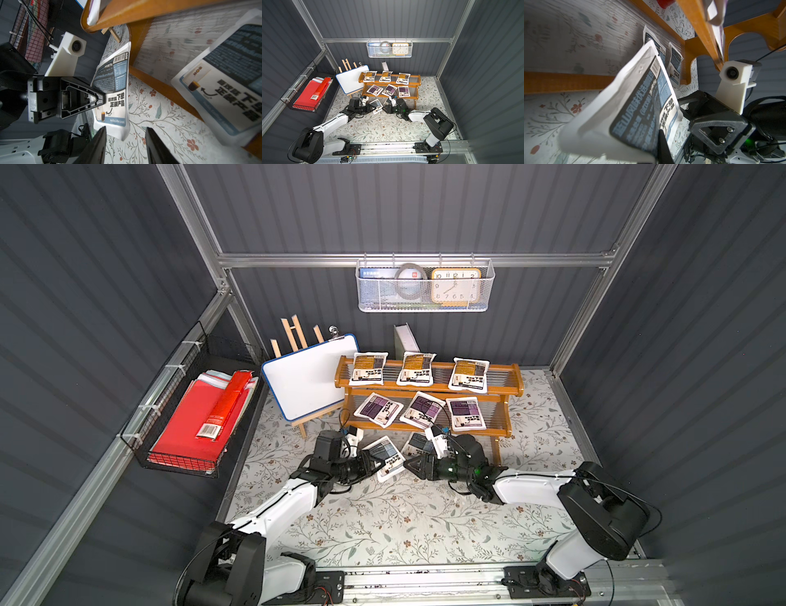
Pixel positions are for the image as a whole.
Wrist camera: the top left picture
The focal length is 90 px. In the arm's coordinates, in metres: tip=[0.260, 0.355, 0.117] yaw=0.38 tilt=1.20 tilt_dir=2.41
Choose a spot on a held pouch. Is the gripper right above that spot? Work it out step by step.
Held pouch: pixel (113, 90)
Where the gripper would land: (174, 135)
Gap right in the image ≈ -0.023 m
Gap up in the image ≈ 0.050 m
Image right, in the arm's axes = (cos(yaw), sin(yaw)) = (cos(0.38), sin(0.38)) = (0.929, 0.371)
Image up, in the arm's axes = (-sin(yaw), cos(yaw)) = (-0.371, 0.929)
Move = gap right × image right + gap up × image up = -0.023 × (0.929, 0.371) + 0.050 × (-0.371, 0.929) = (-0.040, 0.038) m
Goal = tip + move = (0.260, 0.355) + (-0.040, 0.038) = (0.220, 0.393) m
Length of the move = √((-0.040)² + 0.038²) = 0.055 m
Lined up (within 0.02 m)? 0.055 ≥ 0.02, so no
